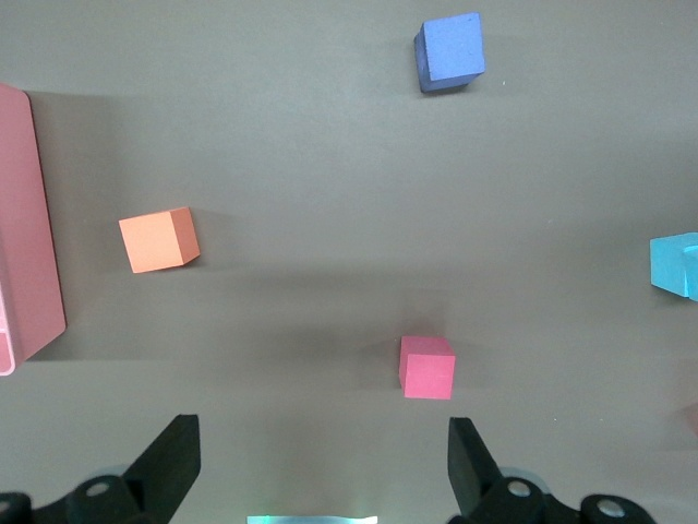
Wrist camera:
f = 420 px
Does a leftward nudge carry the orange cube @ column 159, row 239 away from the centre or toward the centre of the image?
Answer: Away from the centre
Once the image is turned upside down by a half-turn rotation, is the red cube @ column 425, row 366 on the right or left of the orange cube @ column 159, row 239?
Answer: Left
